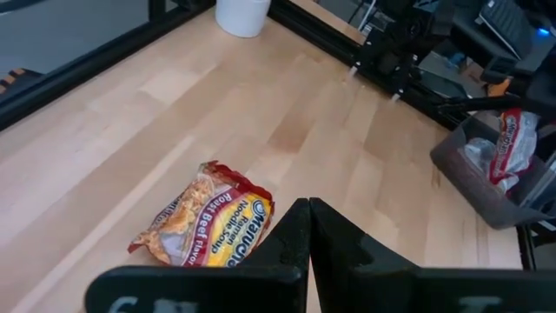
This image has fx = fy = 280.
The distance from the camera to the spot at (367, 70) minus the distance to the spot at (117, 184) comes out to 11.2 inches.
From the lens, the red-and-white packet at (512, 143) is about 17.9 inches away.
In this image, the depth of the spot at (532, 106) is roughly 16.1 inches.
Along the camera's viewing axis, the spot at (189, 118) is 15.4 inches out.
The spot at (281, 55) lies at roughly 21.6 inches from the camera.
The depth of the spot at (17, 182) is 11.0 inches.
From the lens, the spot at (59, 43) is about 56.2 inches away.
